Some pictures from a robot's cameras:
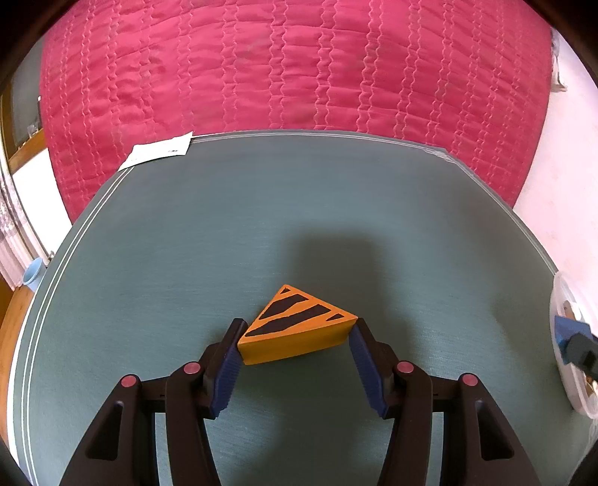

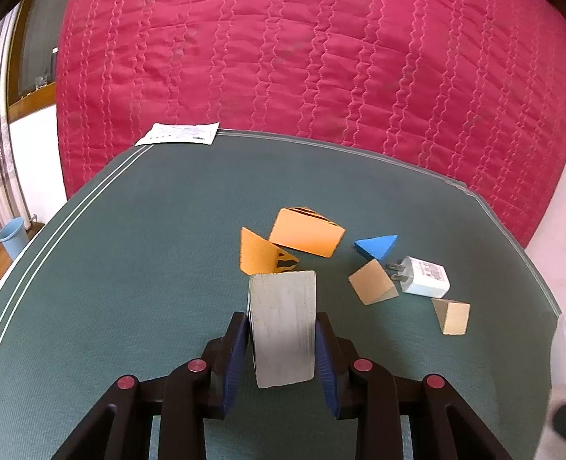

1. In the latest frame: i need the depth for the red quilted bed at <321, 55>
41.4 centimetres
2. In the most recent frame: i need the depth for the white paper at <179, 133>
41.6 centimetres
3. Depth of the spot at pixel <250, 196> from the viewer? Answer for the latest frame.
27.8 centimetres
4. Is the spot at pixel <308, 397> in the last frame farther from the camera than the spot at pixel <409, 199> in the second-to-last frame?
no
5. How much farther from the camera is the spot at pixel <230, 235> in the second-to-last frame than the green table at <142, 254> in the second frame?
2.9 centimetres
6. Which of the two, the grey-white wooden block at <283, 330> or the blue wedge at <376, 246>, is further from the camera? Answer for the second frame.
the blue wedge
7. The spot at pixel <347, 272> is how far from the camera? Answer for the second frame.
20.4 centimetres
